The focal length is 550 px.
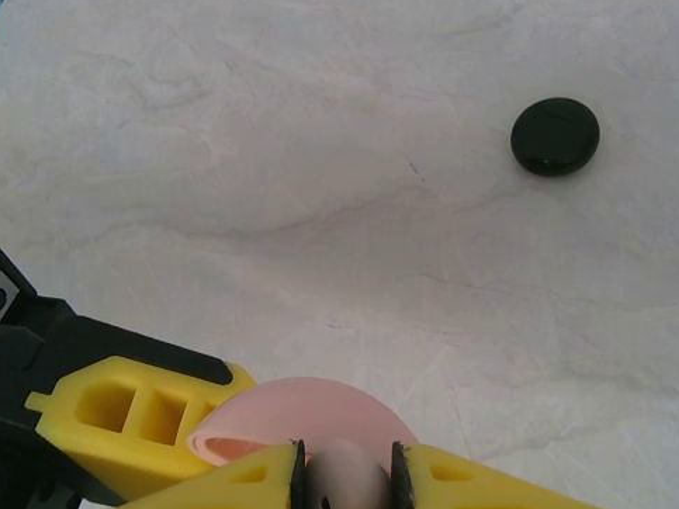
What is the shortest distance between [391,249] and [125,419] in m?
0.25

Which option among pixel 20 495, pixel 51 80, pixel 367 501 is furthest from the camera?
pixel 51 80

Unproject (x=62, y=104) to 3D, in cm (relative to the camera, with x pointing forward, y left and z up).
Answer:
(50.2, 25.2, 13.6)

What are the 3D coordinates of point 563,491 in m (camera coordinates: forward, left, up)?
(0.273, -0.112, -0.119)

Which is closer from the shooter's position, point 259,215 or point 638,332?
point 638,332

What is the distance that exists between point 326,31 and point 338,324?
23.4 cm

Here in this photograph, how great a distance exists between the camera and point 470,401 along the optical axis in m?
0.30

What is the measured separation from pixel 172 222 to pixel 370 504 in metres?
0.36

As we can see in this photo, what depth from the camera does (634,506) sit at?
0.26m

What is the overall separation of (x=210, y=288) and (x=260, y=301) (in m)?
0.04

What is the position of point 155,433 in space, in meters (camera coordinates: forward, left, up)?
(0.112, 0.038, -0.037)

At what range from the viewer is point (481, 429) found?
11.62 inches

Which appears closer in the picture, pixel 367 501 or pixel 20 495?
pixel 367 501

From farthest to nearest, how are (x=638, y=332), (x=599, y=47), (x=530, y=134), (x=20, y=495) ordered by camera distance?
(x=599, y=47), (x=530, y=134), (x=638, y=332), (x=20, y=495)

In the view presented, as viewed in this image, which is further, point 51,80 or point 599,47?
point 51,80

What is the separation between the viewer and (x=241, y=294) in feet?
1.22

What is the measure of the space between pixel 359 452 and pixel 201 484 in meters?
0.03

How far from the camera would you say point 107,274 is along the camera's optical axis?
41.6cm

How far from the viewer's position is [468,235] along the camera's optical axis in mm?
336

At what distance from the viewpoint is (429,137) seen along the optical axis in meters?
0.37

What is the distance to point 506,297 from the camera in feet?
1.04

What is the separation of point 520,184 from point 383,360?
13.6 cm

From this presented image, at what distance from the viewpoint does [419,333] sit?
0.32m
